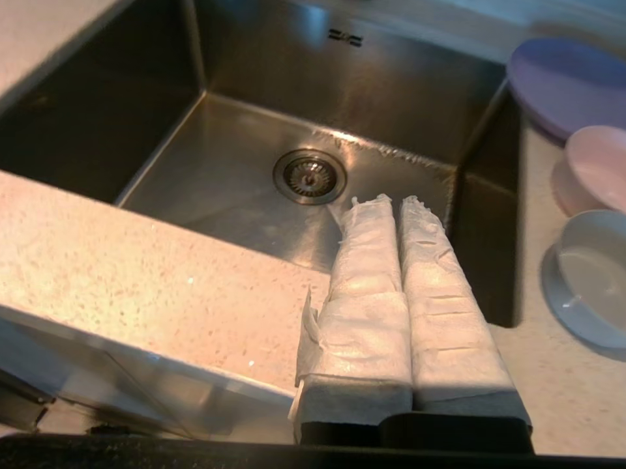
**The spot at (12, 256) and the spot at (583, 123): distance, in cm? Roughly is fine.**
Around 60 cm, point to point.

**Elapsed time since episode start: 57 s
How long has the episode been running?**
It's been running for 57 s.

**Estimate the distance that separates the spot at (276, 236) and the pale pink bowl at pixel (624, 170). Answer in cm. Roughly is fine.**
45 cm or so.

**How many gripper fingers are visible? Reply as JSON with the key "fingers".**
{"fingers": 2}

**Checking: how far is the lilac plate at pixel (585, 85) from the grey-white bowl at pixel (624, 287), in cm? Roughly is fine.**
It's about 32 cm.

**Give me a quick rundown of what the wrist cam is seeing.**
The camera looks down at a stainless steel sink set in a pale speckled counter, with nothing but the drain in the basin. Some pastel dishes sit on the counter to the right. The gripper, wrapped in whitish tape, reaches in from the bottom.

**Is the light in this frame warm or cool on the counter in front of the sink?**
It's warm, with an orangey tint on the front counter.

